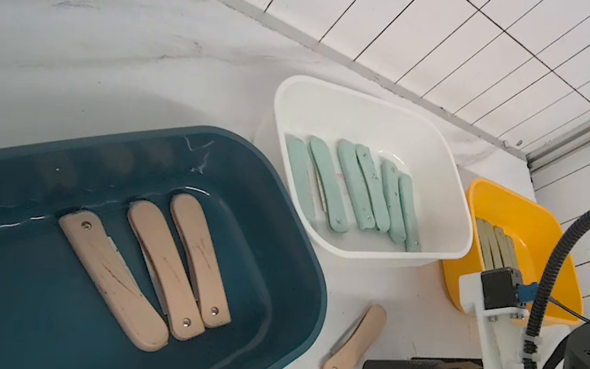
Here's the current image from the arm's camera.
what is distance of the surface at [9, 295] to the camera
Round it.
Roughly 28 centimeters
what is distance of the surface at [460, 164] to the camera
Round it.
Roughly 65 centimeters
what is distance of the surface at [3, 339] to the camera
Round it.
Roughly 27 centimeters
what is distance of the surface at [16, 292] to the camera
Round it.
Roughly 28 centimeters
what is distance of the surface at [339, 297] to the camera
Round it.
Roughly 42 centimeters
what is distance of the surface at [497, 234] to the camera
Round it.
Roughly 61 centimeters
